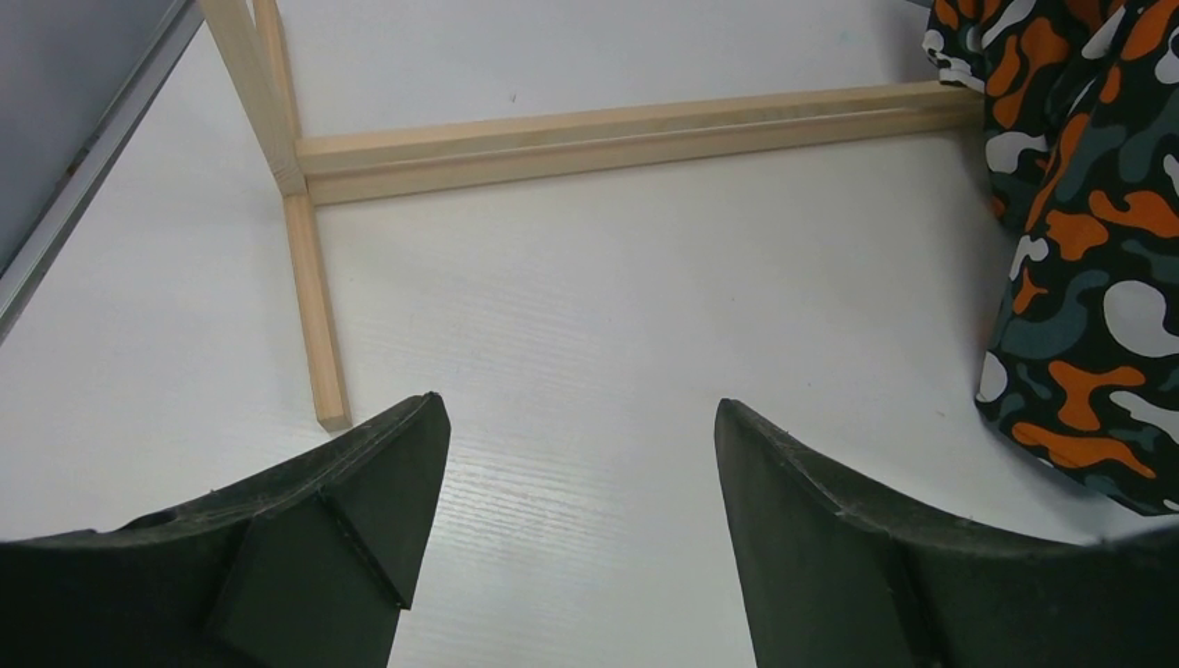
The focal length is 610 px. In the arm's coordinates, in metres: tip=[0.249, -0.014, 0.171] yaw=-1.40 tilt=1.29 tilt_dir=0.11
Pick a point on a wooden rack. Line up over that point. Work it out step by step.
Wooden rack: at (626, 132)
Spot straight below the gripper: (520, 501)
Offset right in the image ≈ 0.048 m
Offset up in the image ≈ 0.212 m
Image right, in the arm's axes = (cos(yaw), sin(yaw)) = (cos(-1.40), sin(-1.40)) = (0.170, -0.985)
Image up, in the arm's axes = (-sin(yaw), cos(yaw)) = (0.985, 0.170)
Move = offset right × image right + offset up × image up = 0.048 × (0.170, -0.985) + 0.212 × (0.985, 0.170) = (0.217, -0.011) m
New position = tip + move = (0.249, -0.014) + (0.217, -0.011) = (0.466, -0.025) m
Length of the move = √(0.217² + (-0.011)²) = 0.217 m
Already lined up (within 0.02 m)? 0.217 ≥ 0.02, so no
